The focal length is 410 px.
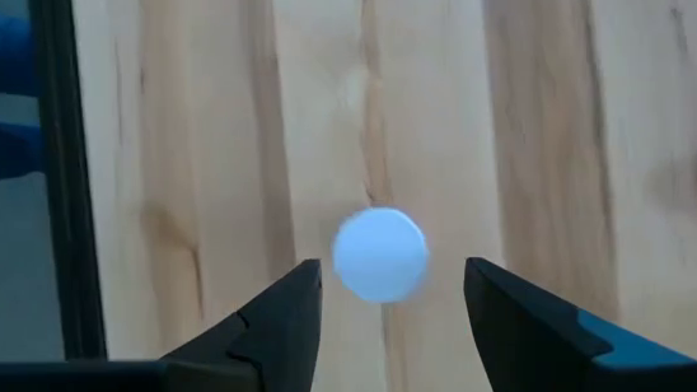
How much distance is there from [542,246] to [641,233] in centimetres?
3.9

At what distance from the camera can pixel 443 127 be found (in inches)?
6.84

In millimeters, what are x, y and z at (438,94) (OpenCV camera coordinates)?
(38, -42, 174)

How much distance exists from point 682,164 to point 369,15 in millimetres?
141

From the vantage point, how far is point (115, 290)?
195 mm

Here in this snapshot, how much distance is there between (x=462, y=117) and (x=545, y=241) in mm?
62

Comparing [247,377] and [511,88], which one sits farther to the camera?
[511,88]

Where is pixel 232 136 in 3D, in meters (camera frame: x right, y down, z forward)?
(-0.052, -0.026, 0.187)

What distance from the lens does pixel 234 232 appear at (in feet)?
0.613

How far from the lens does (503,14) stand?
0.170m

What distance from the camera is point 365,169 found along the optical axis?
178mm

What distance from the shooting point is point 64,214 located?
19.5 cm

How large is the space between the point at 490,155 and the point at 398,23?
68mm

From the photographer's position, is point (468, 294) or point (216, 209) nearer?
point (468, 294)

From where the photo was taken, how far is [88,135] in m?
0.196

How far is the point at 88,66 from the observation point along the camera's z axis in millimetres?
196
